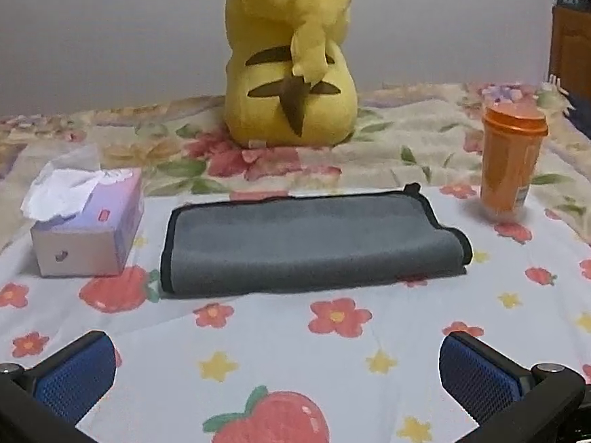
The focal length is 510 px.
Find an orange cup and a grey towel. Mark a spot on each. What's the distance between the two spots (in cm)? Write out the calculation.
Orange cup: at (511, 163), depth ≈ 54.3 cm
Grey towel: at (311, 245), depth ≈ 51.0 cm
Offset in the image plane ≈ 25.3 cm
Depth offset = 54.3 - 51.0 = 3.3 cm
Straight-line distance = √(offset in the image plane² + depth offset²) = √(25.3² + 3.3²) = 25.5 cm
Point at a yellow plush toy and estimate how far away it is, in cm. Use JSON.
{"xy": [290, 48], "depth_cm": 80.6}
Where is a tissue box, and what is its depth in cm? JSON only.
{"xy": [89, 226], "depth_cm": 46.0}
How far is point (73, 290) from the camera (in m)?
0.46
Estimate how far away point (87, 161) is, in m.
0.55
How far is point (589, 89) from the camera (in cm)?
164.2
